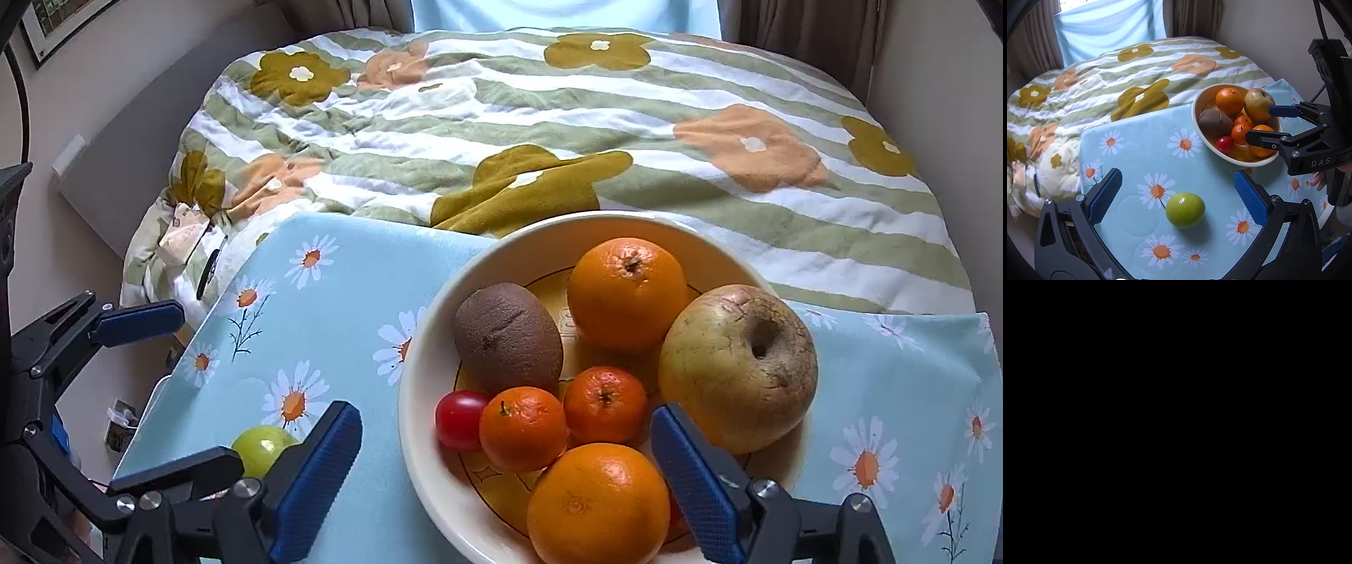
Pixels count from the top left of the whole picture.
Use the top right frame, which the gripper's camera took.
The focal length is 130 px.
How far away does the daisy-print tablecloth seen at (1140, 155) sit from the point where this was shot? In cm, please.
about 22.2 centimetres
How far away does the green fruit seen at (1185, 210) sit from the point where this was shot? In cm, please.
about 13.2 centimetres
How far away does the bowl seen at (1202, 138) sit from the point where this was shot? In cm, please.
about 20.2 centimetres
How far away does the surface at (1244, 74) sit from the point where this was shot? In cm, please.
about 65.6 centimetres
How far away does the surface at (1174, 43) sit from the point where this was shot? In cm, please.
about 86.4 centimetres
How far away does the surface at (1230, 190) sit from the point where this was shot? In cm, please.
about 19.0 centimetres
